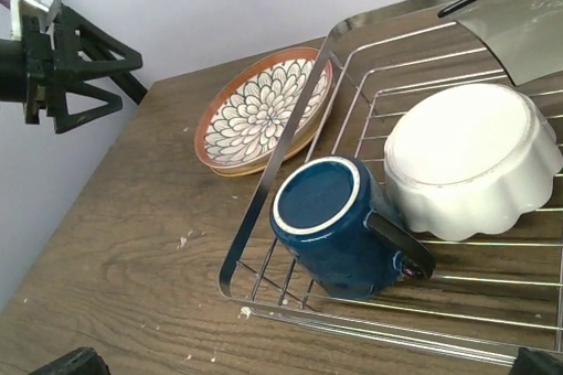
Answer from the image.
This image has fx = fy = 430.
Input: Which direction in the image, down or up, should the bowl at (473, 160) be moved toward the mug at (335, 220)?
Output: Down.
Input: What is the depth of the bowl at (473, 160) relative to the patterned plate at (242, 124), as seen from the camera: closer or farther?
Output: Closer.
Input: Pretend the robot grabs the mug at (335, 220) and brings it to the patterned plate at (242, 124). Does the gripper carry it left or right in the frame?
Output: Left.
Input: To reach the mug at (335, 220), which vertical direction in the picture must the patterned plate at (242, 124) travel?
Output: Down.
